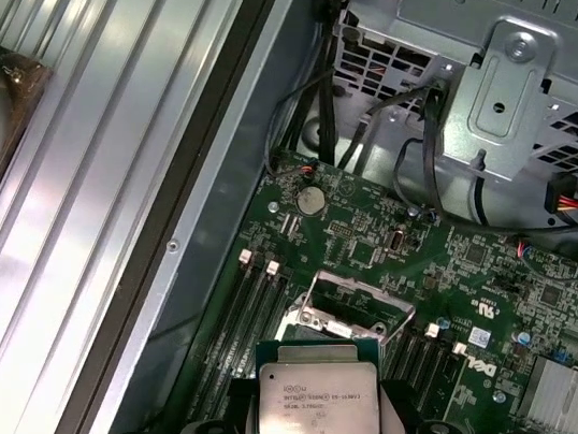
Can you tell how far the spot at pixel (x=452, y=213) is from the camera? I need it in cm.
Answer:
The camera is 30.4 cm from the spot at pixel (x=452, y=213).
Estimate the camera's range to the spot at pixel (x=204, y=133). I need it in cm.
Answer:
The spot at pixel (x=204, y=133) sits about 16.5 cm away.
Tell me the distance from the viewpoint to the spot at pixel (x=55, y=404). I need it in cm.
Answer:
I'd say 33.0 cm.
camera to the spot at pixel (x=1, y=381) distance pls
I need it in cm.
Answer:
33.3 cm or so.
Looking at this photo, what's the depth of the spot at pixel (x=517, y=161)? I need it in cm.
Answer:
Close to 22.6 cm.
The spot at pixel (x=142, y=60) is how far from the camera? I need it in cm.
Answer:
35.1 cm.
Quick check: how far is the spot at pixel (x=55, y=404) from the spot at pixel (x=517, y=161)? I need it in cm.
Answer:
Somewhere around 36.8 cm.
